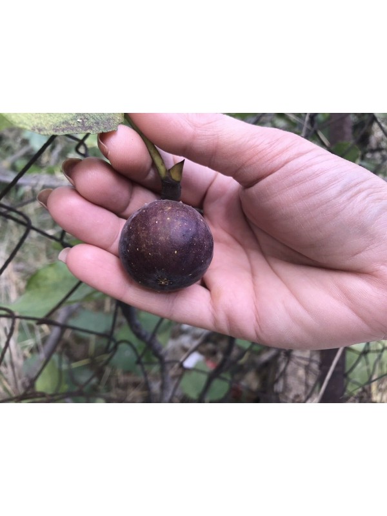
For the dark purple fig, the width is 0.03 metres.
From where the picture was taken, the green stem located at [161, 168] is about 0.23 metres away.
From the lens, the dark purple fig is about 0.21 metres away.
